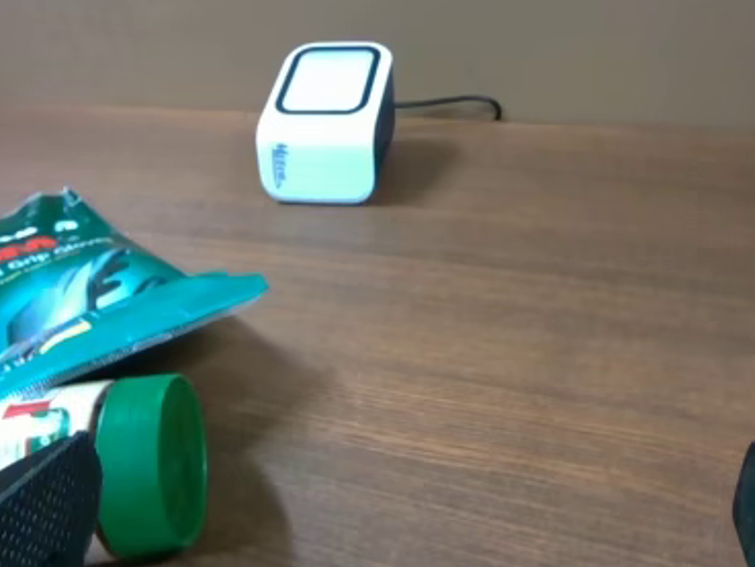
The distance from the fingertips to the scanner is 40.0 centimetres.
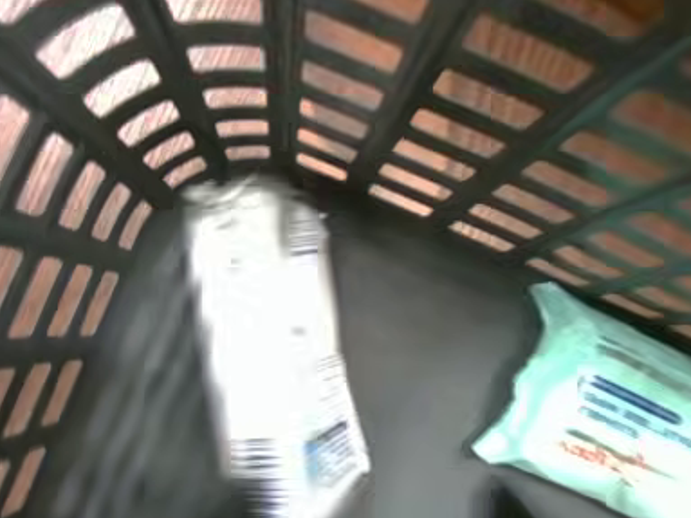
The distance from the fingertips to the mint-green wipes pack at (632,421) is 18.1 centimetres.
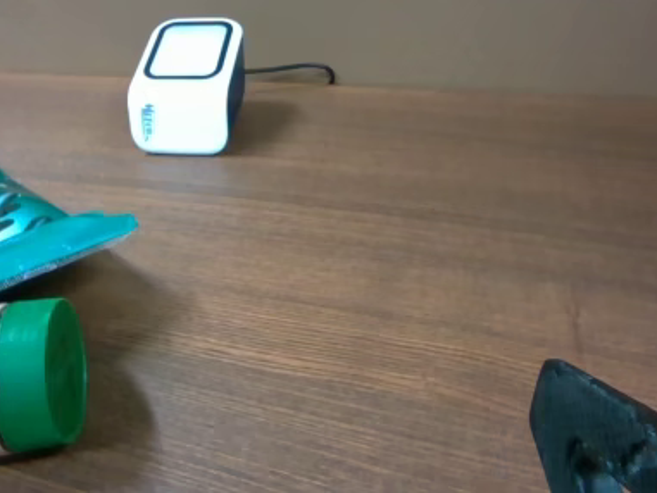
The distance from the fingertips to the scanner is 40.3 centimetres.
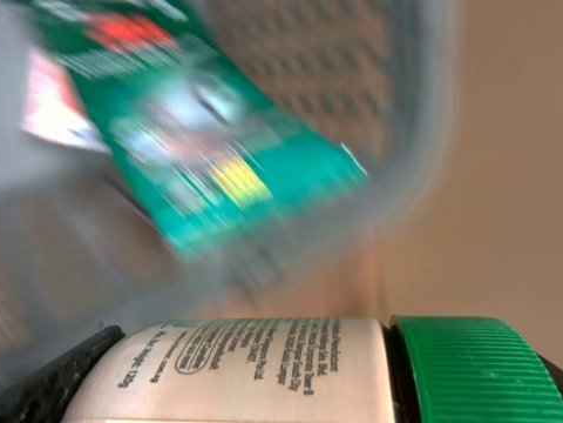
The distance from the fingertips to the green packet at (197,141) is 18.7 centimetres.
